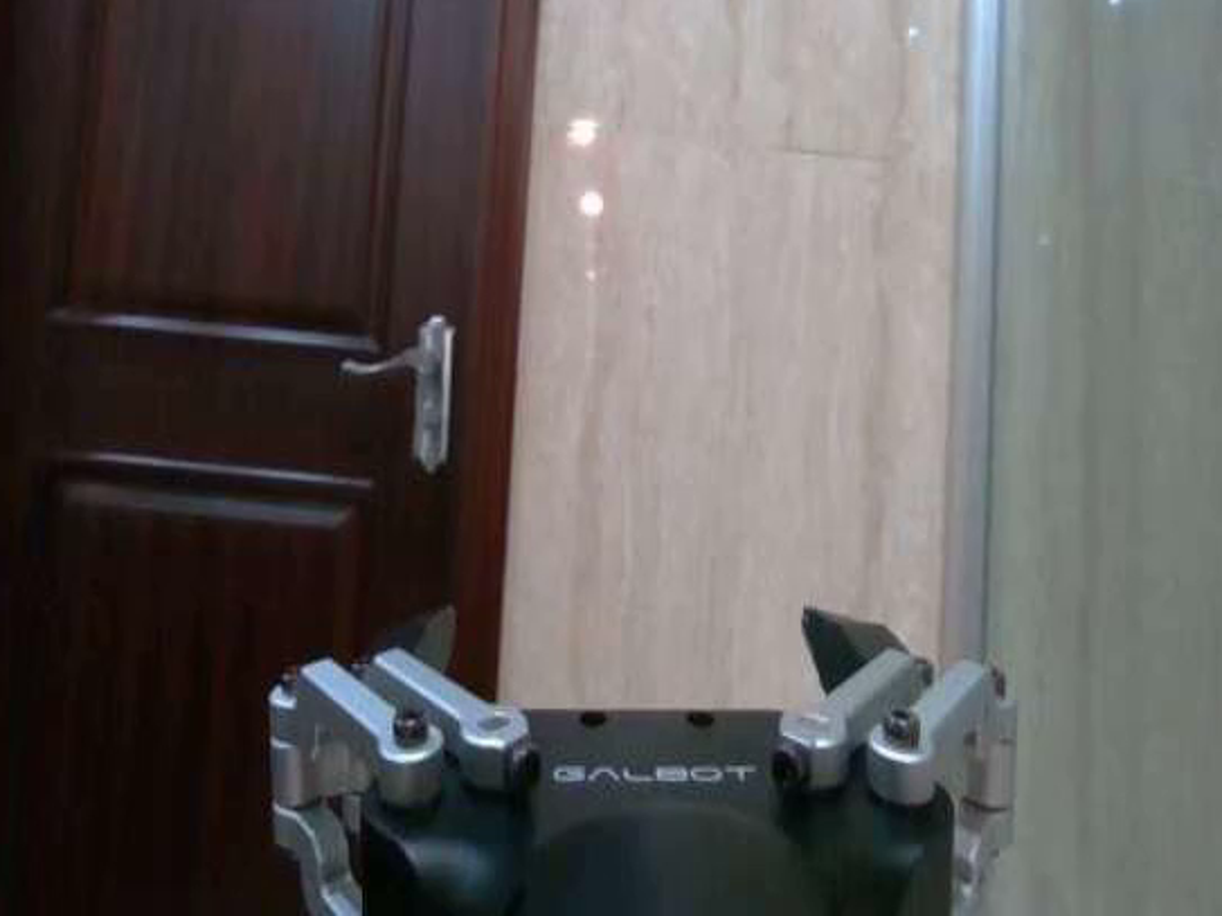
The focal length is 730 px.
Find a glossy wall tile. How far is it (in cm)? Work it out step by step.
Position in the image: (590, 165)
Edges: (524, 263), (951, 276)
Span in pixels = sqrt((951 - 524)**2 + (276 - 263)**2) = 427 px
Actual span ~ 51.4 cm
Distance from the camera = focal length * actual span / span in pixels = 730 * 51.4 / 427 = 87.9 cm
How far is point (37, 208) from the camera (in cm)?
98.3
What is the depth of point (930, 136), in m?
0.885
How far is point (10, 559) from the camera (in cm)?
95.8
